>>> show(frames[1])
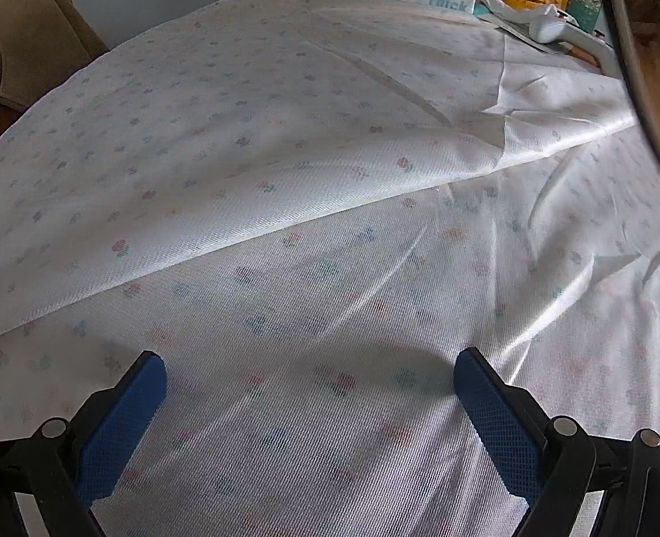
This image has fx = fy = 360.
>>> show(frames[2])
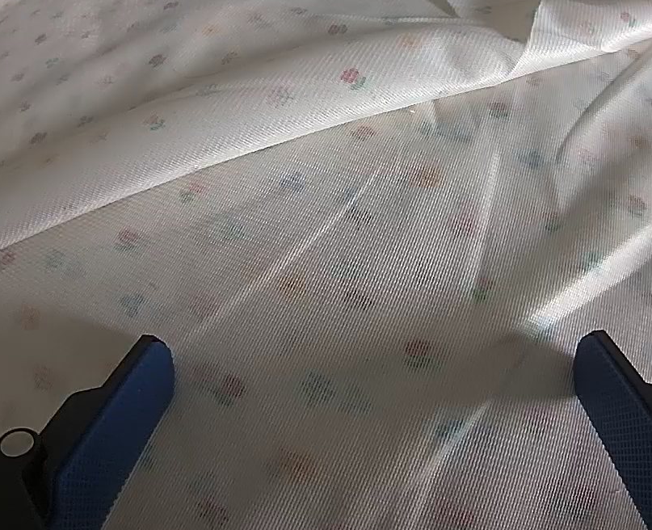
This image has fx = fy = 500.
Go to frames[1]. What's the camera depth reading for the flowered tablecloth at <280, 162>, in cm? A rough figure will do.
15 cm
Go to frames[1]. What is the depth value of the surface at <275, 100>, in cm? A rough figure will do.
20 cm
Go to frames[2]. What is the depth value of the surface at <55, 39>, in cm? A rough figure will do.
20 cm
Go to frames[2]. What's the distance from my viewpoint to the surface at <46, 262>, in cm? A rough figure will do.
14 cm
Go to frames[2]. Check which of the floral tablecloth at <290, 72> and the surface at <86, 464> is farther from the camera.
the floral tablecloth at <290, 72>
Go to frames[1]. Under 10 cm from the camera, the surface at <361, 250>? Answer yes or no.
no
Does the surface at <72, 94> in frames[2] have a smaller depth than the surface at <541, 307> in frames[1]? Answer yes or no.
no
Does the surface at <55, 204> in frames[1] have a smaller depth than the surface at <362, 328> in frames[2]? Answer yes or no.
no
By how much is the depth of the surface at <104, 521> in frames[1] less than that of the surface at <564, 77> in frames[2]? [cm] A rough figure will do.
8 cm
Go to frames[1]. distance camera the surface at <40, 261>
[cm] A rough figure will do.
12 cm
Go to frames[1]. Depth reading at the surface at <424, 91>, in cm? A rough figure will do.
22 cm
